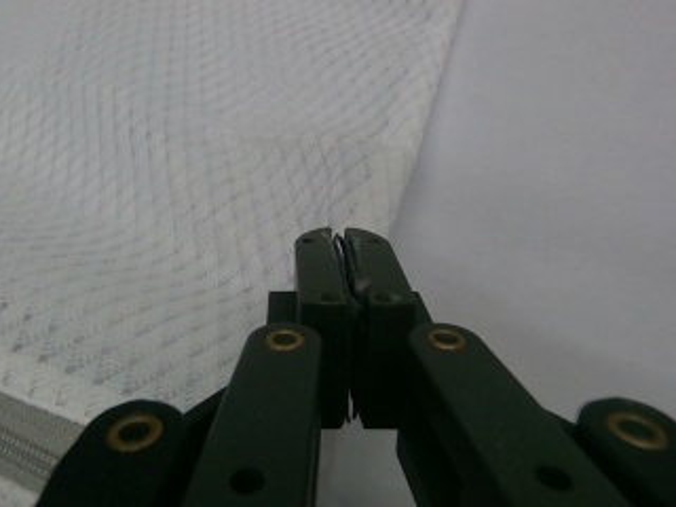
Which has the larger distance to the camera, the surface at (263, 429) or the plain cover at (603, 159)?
The plain cover at (603, 159)
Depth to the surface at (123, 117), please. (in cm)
16.0 centimetres
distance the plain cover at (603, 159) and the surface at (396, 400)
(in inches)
4.5 inches
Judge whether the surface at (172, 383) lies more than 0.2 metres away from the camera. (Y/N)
N
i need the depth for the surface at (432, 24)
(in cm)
18.3 centimetres
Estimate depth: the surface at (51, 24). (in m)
0.191 metres
